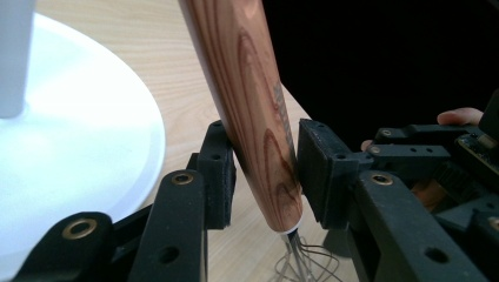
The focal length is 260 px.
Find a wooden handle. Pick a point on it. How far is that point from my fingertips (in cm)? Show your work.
Where the fingertips would meet: at (272, 145), depth ≈ 11.2 cm
Wooden handle: at (226, 21), depth ≈ 6.7 cm
Forward = object depth - fingertip depth = 6.7 - 11.2 = -4.5 cm
Right of the fingertips ≈ -1.6 cm
Down from the fingertips ≈ -3.4 cm
Straight-line distance = √(forward² + right² + down²) = √((-4.5)² + (-1.6)² + (-3.4)²) = 5.9 cm
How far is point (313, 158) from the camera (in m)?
0.09
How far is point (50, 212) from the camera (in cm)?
14.3
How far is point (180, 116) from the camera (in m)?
0.26
